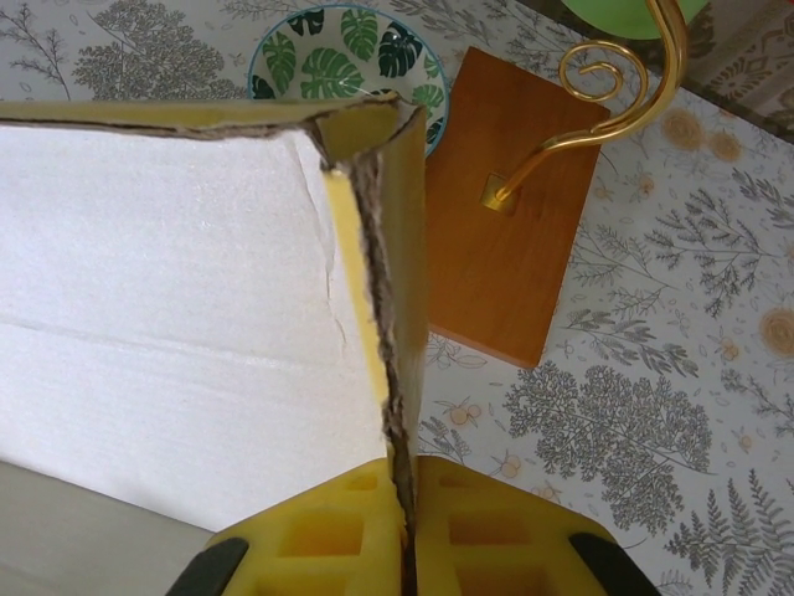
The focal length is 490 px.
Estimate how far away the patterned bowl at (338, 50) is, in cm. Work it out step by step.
Physical size ~ 11.7 cm
Edges: (264, 38), (447, 98)
Size in the image = sqrt((447 - 264)**2 + (98 - 38)**2) = 193 px
Distance = focal length * physical size / size in the image = 490 * 11.7 / 193 = 29.7 cm
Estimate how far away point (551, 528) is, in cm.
6.4
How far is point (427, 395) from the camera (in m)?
0.31
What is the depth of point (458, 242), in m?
0.32
